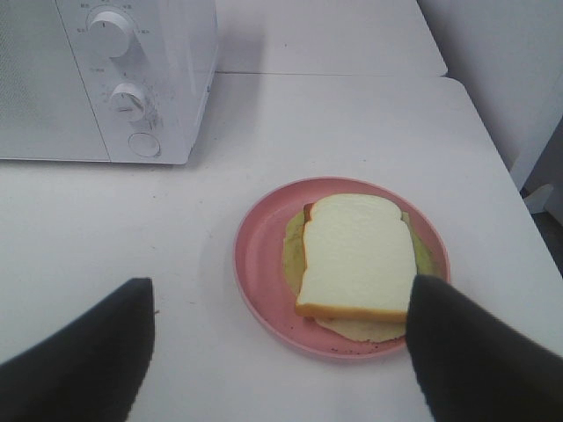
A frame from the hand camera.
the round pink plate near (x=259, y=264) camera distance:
44.6 cm
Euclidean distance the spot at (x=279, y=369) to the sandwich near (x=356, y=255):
12.0 cm
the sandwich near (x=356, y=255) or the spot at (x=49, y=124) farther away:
the spot at (x=49, y=124)
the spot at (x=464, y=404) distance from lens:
9.2 cm
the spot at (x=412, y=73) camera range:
72.3 cm
